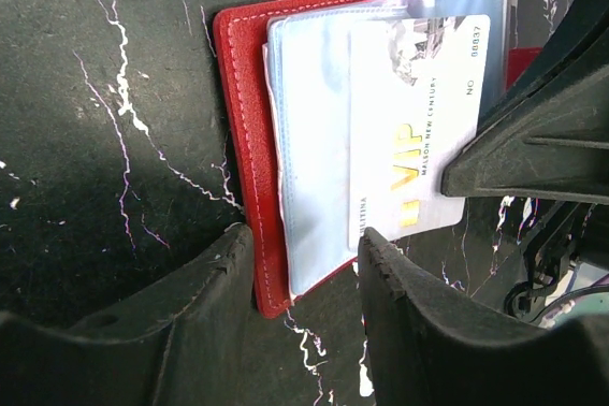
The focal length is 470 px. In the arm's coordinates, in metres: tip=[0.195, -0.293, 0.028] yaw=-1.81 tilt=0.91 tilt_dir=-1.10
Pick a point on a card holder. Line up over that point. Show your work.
Card holder: pixel (241, 23)
Spot straight below the gripper: (289, 229)
Gap right in the picture: about -0.014 m
Gap up in the picture: about 0.065 m
Picture right, in the arm's axes = (cos(yaw), sin(yaw)) = (cos(-1.81), sin(-1.81)) = (-0.237, -0.972)
Picture up, in the arm's axes = (-sin(yaw), cos(yaw)) = (0.972, -0.237)
Move = gap right * picture right + gap up * picture up = -0.014 * (-0.237, -0.972) + 0.065 * (0.972, -0.237) = (0.066, -0.002) m
Target = tip + move = (0.195, -0.293) + (0.066, -0.002) = (0.261, -0.295) m
Distance to move = sqrt(0.066^2 + (-0.002)^2) = 0.066 m
Lined up before moving (within 0.02 m)? 0.066 >= 0.02, so no
